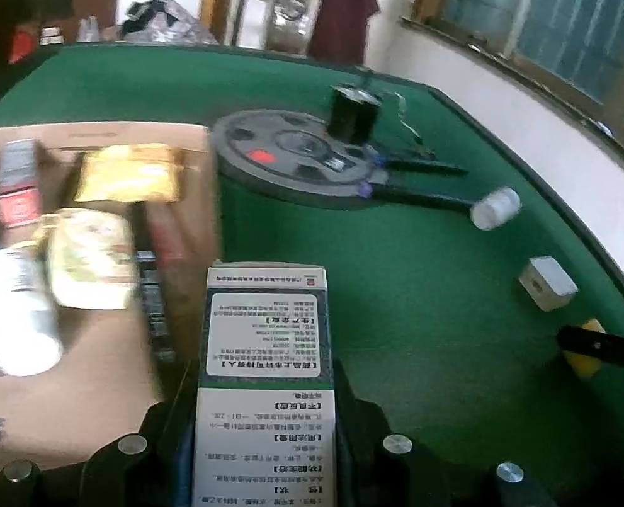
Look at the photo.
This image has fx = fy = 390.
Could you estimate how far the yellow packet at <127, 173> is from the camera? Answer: ~24.2 centimetres
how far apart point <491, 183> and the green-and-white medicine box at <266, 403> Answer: ~48.7 centimetres
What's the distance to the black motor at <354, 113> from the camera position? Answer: ~41.0 centimetres
